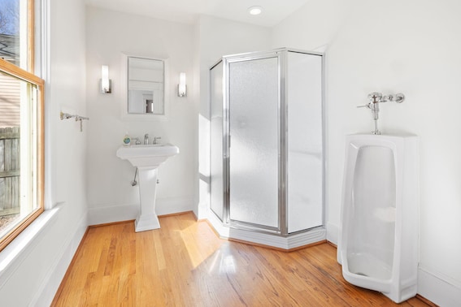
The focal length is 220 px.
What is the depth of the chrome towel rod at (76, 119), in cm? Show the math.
Edge pixels: (59, 112), (83, 125)
True span ≈ 21.3 cm
Span in pixels = sqrt((83 - 59)^2 + (125 - 112)^2) = 27 px
Depth = focal length * true span / span in pixels = 220 * 21.3 / 27 = 173.6 cm
